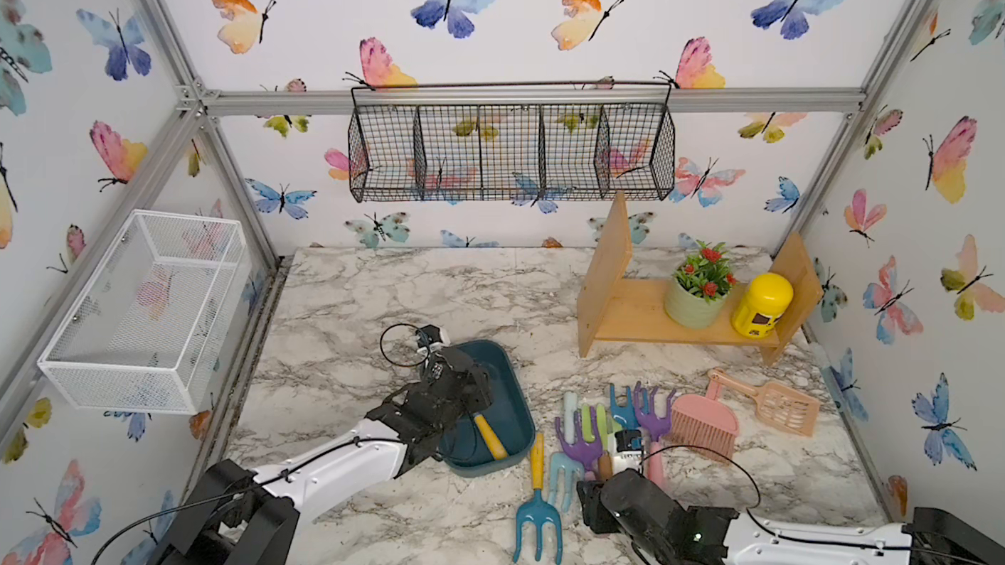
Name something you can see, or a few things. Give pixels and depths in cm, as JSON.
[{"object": "teal shovel yellow handle", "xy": [498, 451], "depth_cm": 91.3}, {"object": "teal fork yellow handle", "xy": [538, 514], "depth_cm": 85.2}, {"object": "teal plastic storage box", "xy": [511, 416], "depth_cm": 96.6}, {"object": "wooden shelf", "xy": [613, 308], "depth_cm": 104.7}, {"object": "yellow plastic jar", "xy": [769, 296], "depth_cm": 92.3}, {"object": "potted red flower plant", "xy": [701, 285], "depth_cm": 92.1}]
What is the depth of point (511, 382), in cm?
96.7
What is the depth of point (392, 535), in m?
0.849
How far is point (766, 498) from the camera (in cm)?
88.9
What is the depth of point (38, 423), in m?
0.668
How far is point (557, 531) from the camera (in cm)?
84.0
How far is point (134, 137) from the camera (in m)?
0.834
